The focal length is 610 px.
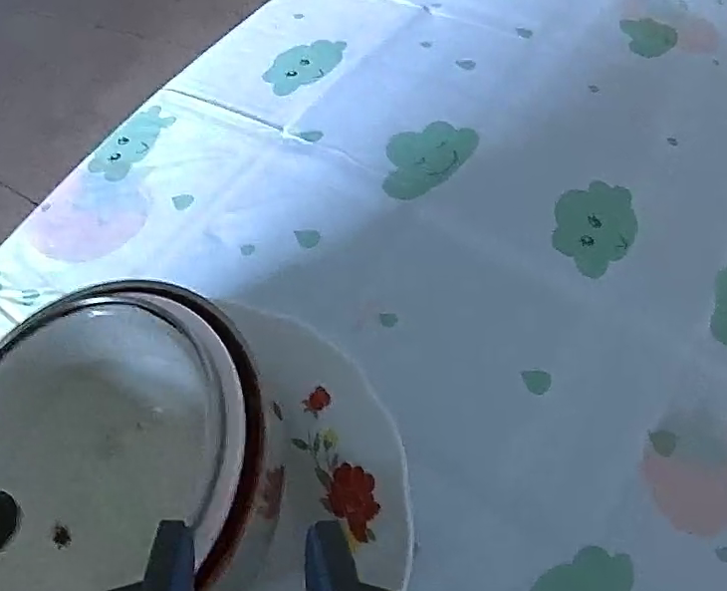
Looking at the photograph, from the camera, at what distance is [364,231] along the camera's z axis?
1.009 feet

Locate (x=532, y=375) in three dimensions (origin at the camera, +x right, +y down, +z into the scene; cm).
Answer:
(7.4, 3.2, 25.9)

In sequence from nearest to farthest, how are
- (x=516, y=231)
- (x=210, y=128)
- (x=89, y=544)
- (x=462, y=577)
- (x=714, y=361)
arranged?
1. (x=89, y=544)
2. (x=462, y=577)
3. (x=714, y=361)
4. (x=516, y=231)
5. (x=210, y=128)

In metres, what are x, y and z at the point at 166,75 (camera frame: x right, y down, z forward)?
(-0.598, -0.726, 1.816)

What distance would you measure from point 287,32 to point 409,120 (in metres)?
0.138

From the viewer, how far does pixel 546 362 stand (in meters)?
0.262

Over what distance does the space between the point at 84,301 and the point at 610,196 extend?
0.871ft

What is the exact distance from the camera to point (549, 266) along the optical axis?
0.290 metres

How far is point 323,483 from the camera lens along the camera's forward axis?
188mm

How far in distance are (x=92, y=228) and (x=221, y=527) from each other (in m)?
0.248

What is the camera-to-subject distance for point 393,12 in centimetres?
42.7

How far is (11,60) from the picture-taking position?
2075mm

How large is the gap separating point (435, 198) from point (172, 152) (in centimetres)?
16.1

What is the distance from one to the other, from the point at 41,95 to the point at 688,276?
2.153 meters

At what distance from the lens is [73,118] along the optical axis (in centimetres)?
175.4

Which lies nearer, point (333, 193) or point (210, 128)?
point (333, 193)

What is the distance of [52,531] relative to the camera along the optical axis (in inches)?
6.75

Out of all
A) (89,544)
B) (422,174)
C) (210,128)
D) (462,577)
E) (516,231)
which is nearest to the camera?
(89,544)

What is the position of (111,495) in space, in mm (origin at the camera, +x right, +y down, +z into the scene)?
(-82, 65, 180)

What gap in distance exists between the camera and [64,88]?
1868 millimetres

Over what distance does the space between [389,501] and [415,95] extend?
0.874 feet

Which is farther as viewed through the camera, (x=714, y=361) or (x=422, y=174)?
(x=422, y=174)

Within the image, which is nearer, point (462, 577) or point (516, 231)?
point (462, 577)
